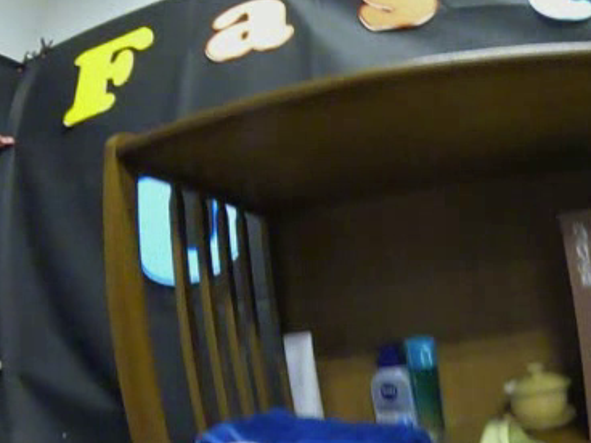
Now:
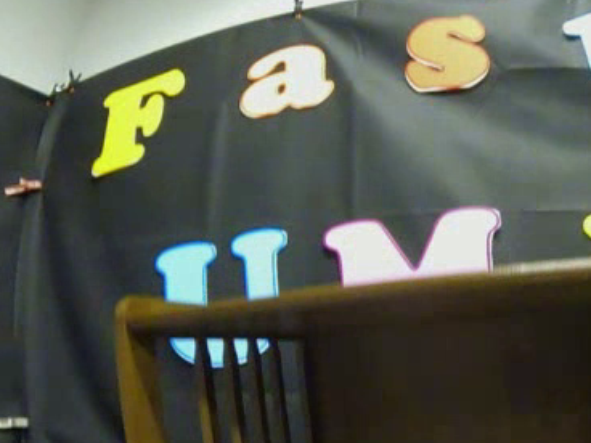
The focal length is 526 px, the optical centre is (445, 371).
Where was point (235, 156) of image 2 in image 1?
[200, 95]
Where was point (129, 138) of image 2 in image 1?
[100, 89]
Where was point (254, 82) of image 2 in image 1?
[219, 32]
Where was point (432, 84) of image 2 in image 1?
[384, 23]
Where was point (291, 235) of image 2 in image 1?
hidden
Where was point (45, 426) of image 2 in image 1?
[18, 367]
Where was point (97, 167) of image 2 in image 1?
[69, 118]
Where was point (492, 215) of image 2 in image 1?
hidden
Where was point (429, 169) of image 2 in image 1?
hidden
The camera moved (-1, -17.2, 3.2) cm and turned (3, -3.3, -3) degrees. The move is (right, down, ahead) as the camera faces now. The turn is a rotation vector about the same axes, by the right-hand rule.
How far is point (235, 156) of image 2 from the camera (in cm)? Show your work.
Same point in image 1: (200, 95)
Lens distortion: too large to triangulate
Depth by eye ≈ 103.9 cm
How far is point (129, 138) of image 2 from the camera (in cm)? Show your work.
Same point in image 1: (100, 89)
Lens distortion: too large to triangulate
Depth by eye ≈ 105.3 cm
